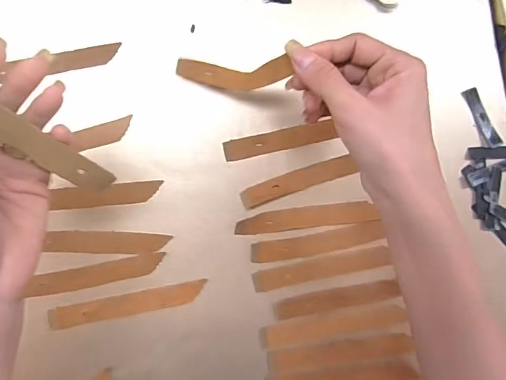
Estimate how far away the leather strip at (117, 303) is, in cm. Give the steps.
Opposite edges: (47, 321), (201, 290)
Physical size ~ 12.5 cm
Apparent size = sqrt((201 - 47)**2 + (321 - 290)**2) = 157 px
Focal length ~ 440 px
Distance from the camera = focal length * physical size / apparent size = 440 * 12.5 / 157 = 35.0 cm
